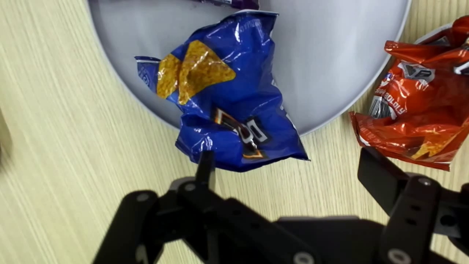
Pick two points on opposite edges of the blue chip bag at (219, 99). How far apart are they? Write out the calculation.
True size ≈ 11.6 cm
Edges: (204, 27), (234, 171)
Size in the image = √((234 - 204)² + (171 - 27)²) = 147 px
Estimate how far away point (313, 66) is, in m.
0.245
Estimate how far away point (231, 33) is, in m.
0.195
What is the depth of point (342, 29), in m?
0.234
